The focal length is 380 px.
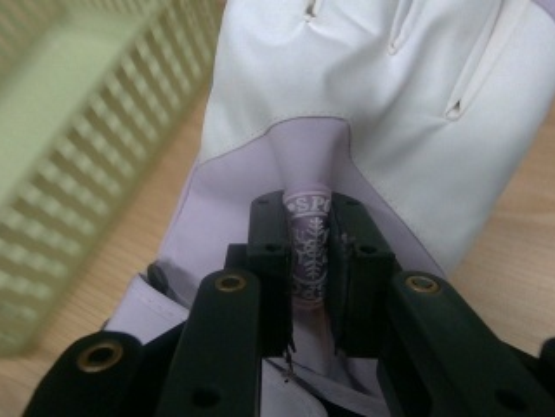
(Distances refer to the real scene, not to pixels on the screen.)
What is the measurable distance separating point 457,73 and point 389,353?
7.1cm

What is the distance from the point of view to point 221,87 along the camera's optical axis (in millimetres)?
113

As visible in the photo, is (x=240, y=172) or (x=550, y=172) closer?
(x=240, y=172)

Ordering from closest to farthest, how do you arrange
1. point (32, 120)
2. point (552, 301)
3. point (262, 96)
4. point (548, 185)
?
point (262, 96)
point (552, 301)
point (548, 185)
point (32, 120)

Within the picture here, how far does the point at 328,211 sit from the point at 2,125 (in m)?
0.343

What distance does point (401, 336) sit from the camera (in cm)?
6.5

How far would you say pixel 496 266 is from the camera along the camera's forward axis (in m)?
0.201

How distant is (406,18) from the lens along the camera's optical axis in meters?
0.097

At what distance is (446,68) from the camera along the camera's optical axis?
0.316 ft

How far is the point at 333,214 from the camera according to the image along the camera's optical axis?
0.090 m

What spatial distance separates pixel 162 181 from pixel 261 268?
20.6 cm

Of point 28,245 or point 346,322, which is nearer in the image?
point 346,322

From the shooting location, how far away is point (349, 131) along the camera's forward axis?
9.4cm

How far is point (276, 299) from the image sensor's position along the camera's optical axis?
0.077 metres

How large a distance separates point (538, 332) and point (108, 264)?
0.245 meters

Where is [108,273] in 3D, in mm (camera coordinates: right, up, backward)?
(-110, -42, -241)

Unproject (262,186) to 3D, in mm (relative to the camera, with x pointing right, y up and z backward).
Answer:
(-4, 6, -107)

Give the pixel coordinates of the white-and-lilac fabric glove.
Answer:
(384, 112)
